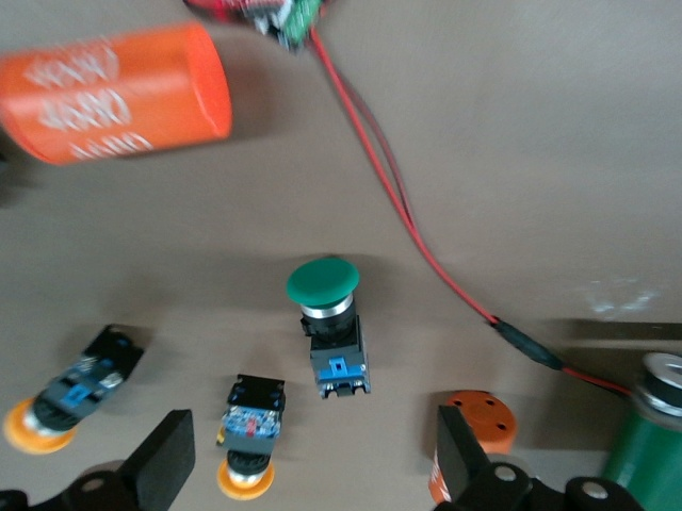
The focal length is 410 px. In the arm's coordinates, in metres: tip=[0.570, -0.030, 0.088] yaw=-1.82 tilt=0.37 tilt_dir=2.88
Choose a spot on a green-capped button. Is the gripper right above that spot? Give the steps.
Green-capped button: at (324, 318)
Spot straight below the gripper: (324, 326)
Offset right in the image ≈ 0.000 m
Offset up in the image ≈ 0.005 m
Image right, in the arm's axes = (cos(yaw), sin(yaw)) = (cos(-1.82), sin(-1.82)) = (-0.247, -0.969)
Image up, in the arm's axes = (-sin(yaw), cos(yaw)) = (0.969, -0.247)
Move = offset right * image right + offset up * image up = 0.000 * (-0.247, -0.969) + 0.005 * (0.969, -0.247) = (0.005, -0.001) m
Target = tip + move = (0.570, -0.030) + (0.005, -0.001) = (0.575, -0.031) m
Length of the move = sqrt(0.005^2 + (-0.001)^2) = 0.005 m
Lined up (within 0.02 m)? 0.005 < 0.02, so yes
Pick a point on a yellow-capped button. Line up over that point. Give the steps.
Yellow-capped button: at (250, 435)
Spot straight below the gripper: (324, 326)
Offset right in the image ≈ -0.051 m
Offset up in the image ≈ -0.087 m
Image right, in the arm's axes = (cos(yaw), sin(yaw)) = (cos(-1.82), sin(-1.82)) = (-0.247, -0.969)
Image up, in the arm's axes = (-sin(yaw), cos(yaw)) = (0.969, -0.247)
Move = offset right * image right + offset up * image up = -0.051 * (-0.247, -0.969) + (-0.087) * (0.969, -0.247) = (-0.072, 0.071) m
Target = tip + move = (0.570, -0.030) + (-0.072, 0.071) = (0.498, 0.041) m
Length of the move = sqrt((-0.072)^2 + 0.071^2) = 0.101 m
Lined up already (within 0.02 m)? 0.101 >= 0.02, so no
